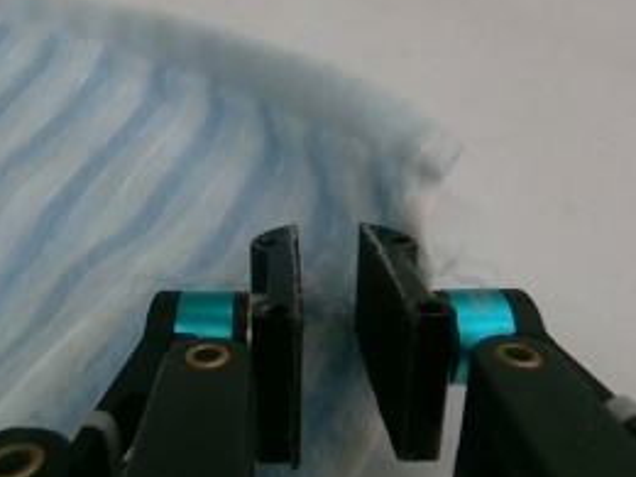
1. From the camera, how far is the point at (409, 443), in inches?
From where the picture was taken, the point at (409, 443) is about 3.1 inches away.
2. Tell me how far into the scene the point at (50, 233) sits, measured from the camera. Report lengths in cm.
The estimated depth of the point at (50, 233) from the camera is 11.6 centimetres.
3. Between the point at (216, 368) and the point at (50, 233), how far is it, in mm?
A string stretched from the point at (50, 233) to the point at (216, 368) would measure 75 millimetres.
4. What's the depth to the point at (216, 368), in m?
From where the picture was taken, the point at (216, 368) is about 0.062 metres away.
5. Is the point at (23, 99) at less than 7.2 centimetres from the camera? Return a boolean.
False
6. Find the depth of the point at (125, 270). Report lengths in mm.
The distance from the camera to the point at (125, 270) is 95 millimetres.
